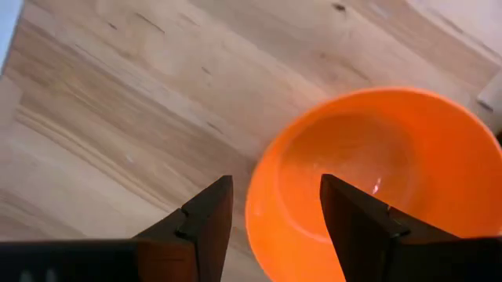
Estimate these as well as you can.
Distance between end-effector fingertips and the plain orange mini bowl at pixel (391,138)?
Approximately 8.4 centimetres.
